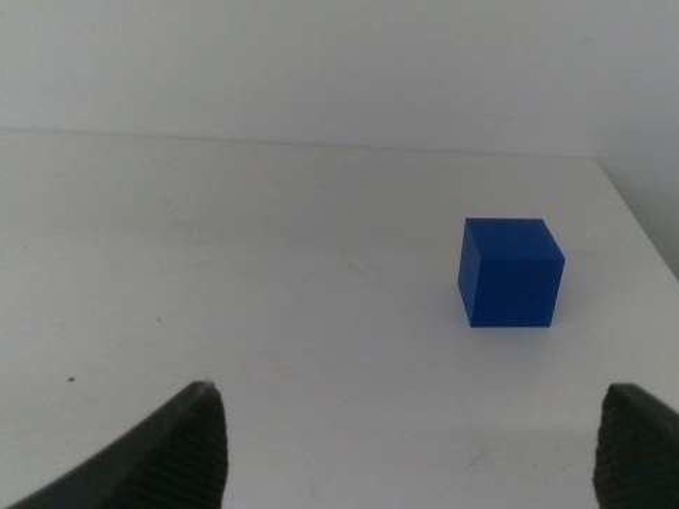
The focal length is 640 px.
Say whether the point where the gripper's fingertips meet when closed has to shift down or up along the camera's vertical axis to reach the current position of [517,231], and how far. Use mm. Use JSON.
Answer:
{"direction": "up", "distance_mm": 46}

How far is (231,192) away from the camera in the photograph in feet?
1.772

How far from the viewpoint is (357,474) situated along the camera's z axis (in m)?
0.306

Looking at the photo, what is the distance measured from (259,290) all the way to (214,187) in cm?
15.6

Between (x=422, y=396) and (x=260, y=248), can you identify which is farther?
(x=260, y=248)

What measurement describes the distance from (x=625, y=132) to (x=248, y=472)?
51.3cm

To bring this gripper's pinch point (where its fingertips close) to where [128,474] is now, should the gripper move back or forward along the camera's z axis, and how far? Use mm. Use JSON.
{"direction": "back", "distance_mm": 35}

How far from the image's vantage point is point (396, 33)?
1.957 feet

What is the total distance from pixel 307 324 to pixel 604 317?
197mm

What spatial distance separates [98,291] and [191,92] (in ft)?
0.963

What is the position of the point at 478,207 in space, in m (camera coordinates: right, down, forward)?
(0.120, -0.041, 0.544)

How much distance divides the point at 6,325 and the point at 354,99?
1.238 feet

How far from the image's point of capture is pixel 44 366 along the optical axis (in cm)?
35.6

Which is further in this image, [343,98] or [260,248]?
[343,98]

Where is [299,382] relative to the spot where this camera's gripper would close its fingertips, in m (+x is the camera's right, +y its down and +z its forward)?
(-0.037, 0.039, 0.237)

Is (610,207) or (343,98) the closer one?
(610,207)

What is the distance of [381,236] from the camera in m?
0.494

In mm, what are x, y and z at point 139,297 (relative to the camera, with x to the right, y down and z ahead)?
(-125, 27, 412)

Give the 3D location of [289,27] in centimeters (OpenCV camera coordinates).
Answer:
(-4.7, -21.2, 60.4)

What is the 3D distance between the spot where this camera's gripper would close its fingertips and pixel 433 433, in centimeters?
22.2

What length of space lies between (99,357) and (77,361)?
0.011 meters

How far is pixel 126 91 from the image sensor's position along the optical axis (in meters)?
0.649

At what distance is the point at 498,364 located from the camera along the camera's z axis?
37.6 cm

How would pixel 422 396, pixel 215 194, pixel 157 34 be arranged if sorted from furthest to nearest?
pixel 157 34 > pixel 215 194 > pixel 422 396

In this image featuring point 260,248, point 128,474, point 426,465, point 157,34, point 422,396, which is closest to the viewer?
point 128,474

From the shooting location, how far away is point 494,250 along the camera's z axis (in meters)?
0.377

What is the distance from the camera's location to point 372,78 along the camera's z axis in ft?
2.037
